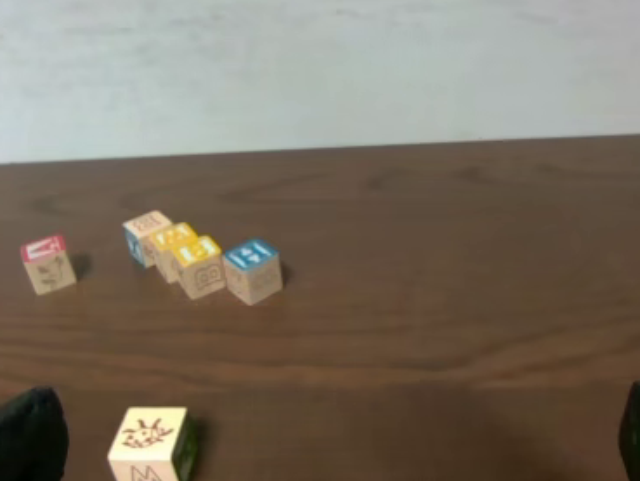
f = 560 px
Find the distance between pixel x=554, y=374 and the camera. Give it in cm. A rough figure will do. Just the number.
32
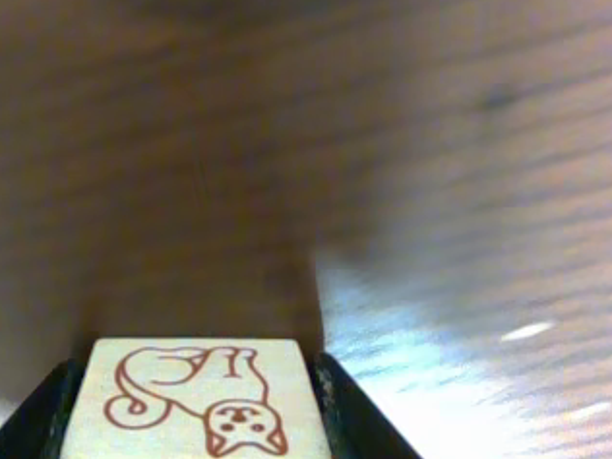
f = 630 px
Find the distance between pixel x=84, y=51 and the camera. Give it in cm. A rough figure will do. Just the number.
8
